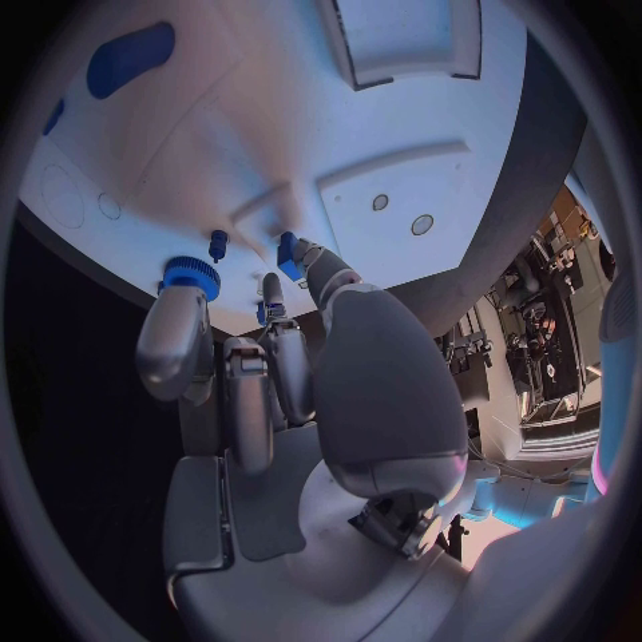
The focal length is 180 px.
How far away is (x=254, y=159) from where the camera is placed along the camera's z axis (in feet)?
0.292

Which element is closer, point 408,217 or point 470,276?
point 408,217

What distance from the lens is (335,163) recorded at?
0.098m

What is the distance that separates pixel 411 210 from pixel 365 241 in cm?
4.5

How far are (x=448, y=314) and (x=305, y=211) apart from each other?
43.3cm

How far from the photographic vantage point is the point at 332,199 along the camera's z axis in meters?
0.114

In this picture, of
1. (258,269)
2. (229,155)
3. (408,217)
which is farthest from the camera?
(258,269)

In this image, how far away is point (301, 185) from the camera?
4.27 inches

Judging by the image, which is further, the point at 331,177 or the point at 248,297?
the point at 248,297

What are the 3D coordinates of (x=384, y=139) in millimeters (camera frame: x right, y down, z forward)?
(42, -90, 85)

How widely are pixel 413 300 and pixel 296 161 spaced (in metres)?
0.275

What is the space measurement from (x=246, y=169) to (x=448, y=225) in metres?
0.177

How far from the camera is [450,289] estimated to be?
0.272 meters

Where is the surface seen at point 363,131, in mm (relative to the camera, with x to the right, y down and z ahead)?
(28, -89, 81)

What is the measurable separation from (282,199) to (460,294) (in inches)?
14.49

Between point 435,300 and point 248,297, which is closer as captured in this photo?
point 248,297

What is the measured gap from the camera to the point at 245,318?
270mm

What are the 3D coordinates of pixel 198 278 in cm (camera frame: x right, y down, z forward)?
(-11.5, -3.3, 15.2)

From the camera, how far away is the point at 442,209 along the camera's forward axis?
0.120 metres

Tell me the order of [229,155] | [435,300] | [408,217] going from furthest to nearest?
[435,300]
[408,217]
[229,155]

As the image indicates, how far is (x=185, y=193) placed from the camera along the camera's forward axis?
3.65 inches

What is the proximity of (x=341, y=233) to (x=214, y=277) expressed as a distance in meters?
0.130

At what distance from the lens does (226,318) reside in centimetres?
26.3
